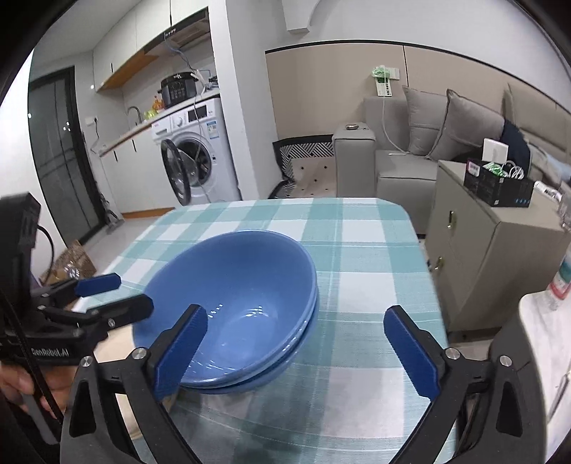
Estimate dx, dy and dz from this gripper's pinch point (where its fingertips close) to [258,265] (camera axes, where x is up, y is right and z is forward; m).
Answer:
(0.017, -0.042, 0.109)

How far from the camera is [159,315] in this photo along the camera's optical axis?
172 mm

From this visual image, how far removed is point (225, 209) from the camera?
55.1 centimetres

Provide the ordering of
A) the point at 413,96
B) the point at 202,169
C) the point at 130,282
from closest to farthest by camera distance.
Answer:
the point at 130,282 → the point at 413,96 → the point at 202,169

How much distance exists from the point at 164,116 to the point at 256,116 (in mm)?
699

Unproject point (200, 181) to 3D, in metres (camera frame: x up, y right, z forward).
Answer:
(0.452, -0.655, 1.360)

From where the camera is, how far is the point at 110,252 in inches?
56.94

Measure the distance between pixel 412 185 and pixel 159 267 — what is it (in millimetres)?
979

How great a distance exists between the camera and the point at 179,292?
20.7cm

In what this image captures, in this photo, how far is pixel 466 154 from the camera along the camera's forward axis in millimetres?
833

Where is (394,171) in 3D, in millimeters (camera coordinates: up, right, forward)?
(359, 465, 918)

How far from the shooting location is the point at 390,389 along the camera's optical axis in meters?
0.166

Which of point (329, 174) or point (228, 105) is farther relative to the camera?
point (329, 174)

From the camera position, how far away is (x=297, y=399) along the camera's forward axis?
17.5 centimetres

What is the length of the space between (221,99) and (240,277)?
4.196ft

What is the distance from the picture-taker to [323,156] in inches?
63.91

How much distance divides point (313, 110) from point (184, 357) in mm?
1741

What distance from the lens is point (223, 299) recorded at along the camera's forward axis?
241 millimetres

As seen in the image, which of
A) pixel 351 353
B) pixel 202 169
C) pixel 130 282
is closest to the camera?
pixel 351 353

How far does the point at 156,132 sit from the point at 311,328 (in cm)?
169.5

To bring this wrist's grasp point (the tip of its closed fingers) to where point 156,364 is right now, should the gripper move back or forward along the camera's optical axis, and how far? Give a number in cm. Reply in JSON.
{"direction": "back", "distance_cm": 7.1}

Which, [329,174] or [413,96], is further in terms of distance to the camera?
[329,174]

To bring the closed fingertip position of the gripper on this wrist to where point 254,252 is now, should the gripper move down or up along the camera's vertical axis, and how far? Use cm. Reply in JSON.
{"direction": "up", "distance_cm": 3.1}

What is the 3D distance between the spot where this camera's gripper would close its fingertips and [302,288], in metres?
0.058

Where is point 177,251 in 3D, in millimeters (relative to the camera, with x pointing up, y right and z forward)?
(-9, -257, 425)

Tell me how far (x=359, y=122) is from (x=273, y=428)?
5.603ft
